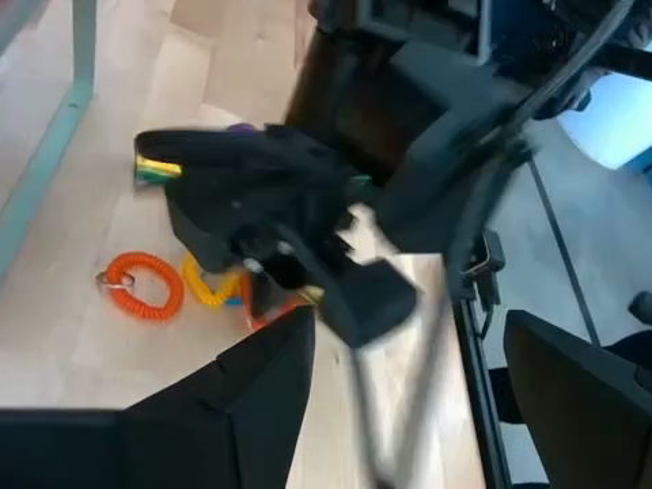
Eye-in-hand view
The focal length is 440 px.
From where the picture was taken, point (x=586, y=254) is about 225.3 cm away.
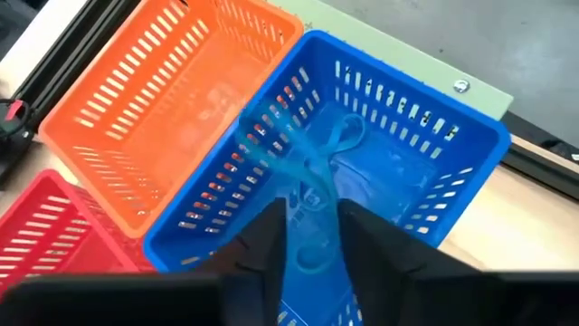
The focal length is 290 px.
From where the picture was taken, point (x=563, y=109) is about 101.5 cm away.
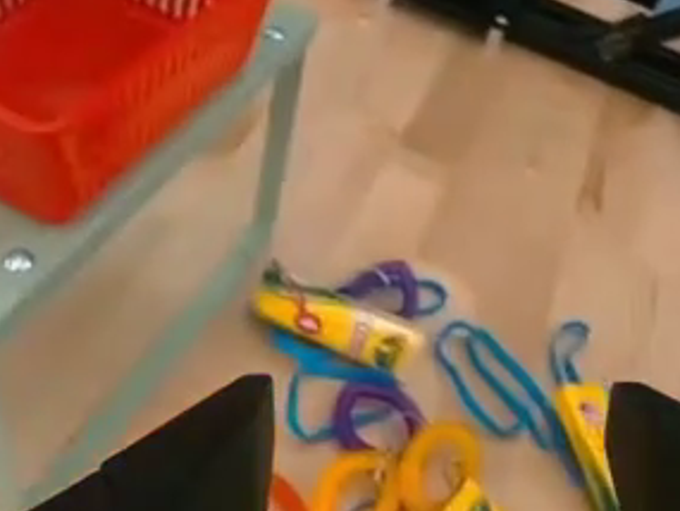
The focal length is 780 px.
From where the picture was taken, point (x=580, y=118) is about 65.9 cm away.
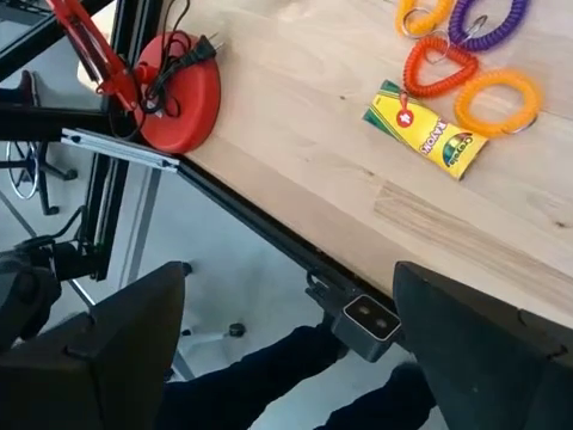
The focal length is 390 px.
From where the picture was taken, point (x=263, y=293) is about 156.2 cm away.
